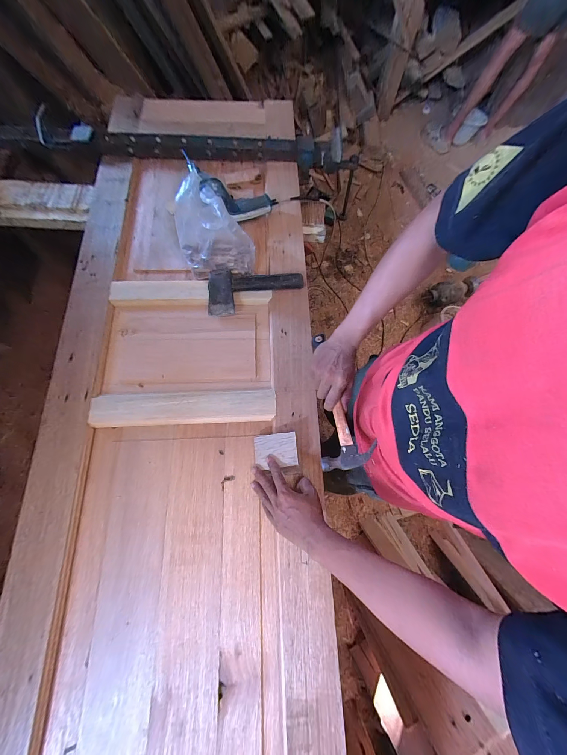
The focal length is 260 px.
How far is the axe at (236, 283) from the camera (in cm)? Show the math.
Opposite edges: (208, 287), (303, 287)
Physical size ≈ 24.7 cm
Apparent size = 303 − 208 = 95 px
Depth = focal length × physical size ÷ apparent size = 260 × 24.7 ÷ 95 = 67.6 cm
